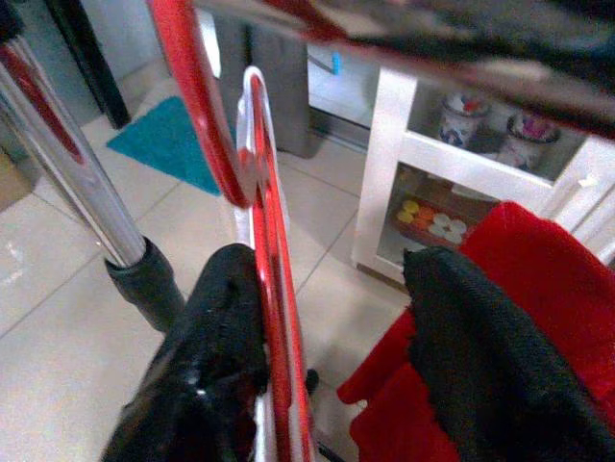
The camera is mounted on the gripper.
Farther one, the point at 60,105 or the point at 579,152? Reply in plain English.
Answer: In terms of distance to the camera, between the point at 60,105 and the point at 579,152 the larger belongs to the point at 579,152.
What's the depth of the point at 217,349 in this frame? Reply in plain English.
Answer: The z-distance from the camera to the point at 217,349 is 2.4 in.
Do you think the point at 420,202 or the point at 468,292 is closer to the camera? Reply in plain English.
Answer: Of the point at 420,202 and the point at 468,292, the camera is closer to the point at 468,292.
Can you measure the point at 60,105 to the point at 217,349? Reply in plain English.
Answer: The point at 217,349 lies at a distance from the point at 60,105 of about 5.7 in.
